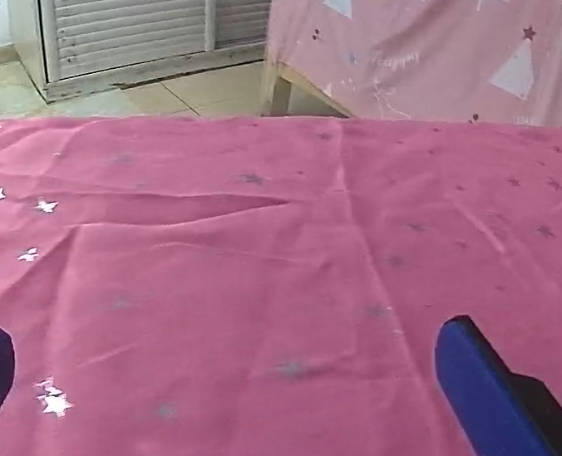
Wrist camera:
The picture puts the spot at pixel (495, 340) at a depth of 21.6 cm.
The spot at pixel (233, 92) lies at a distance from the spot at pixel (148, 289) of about 195.7 cm.
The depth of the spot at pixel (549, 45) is 102.7 cm.
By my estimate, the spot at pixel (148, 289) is 21.6 cm from the camera.
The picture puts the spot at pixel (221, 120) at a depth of 33.8 cm.
